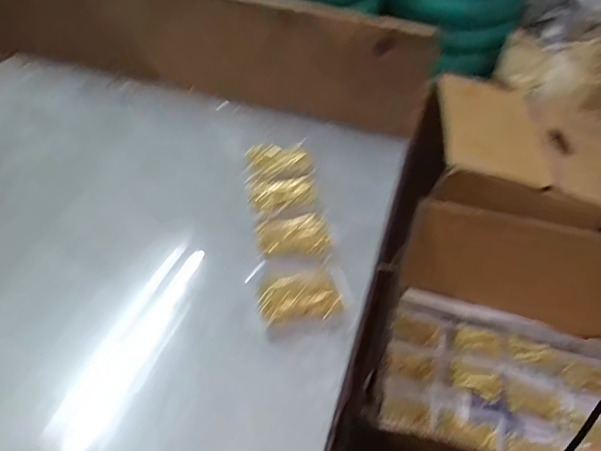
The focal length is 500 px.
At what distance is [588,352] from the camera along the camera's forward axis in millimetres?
781

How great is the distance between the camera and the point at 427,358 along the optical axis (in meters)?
0.715

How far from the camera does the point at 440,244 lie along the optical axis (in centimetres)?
71.7

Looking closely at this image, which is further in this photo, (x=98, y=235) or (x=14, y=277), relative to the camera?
(x=98, y=235)

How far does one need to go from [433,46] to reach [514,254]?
30.2 centimetres

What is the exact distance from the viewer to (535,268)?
0.695 m

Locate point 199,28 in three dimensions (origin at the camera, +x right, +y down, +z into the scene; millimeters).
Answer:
(-137, -266, 674)

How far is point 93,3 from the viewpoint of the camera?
0.688 meters

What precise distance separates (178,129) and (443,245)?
396 mm

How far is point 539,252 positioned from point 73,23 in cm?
73.5

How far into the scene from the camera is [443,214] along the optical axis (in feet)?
2.225

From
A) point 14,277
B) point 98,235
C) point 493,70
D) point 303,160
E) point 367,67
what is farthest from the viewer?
point 493,70

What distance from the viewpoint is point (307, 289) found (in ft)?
1.438

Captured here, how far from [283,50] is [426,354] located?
1.602 ft

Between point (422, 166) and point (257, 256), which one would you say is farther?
point (422, 166)

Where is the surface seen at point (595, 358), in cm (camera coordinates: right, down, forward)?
(45.8, 20.7, 77.7)

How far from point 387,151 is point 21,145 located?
45.0cm

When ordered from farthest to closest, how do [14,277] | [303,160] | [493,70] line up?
[493,70], [303,160], [14,277]

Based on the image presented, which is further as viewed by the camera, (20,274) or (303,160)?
(303,160)

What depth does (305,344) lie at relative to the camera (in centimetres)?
41.2

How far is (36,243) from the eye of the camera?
0.489m

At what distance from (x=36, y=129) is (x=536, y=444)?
0.751m

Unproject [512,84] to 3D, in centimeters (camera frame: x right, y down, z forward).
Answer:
(56.2, -37.4, 132.4)
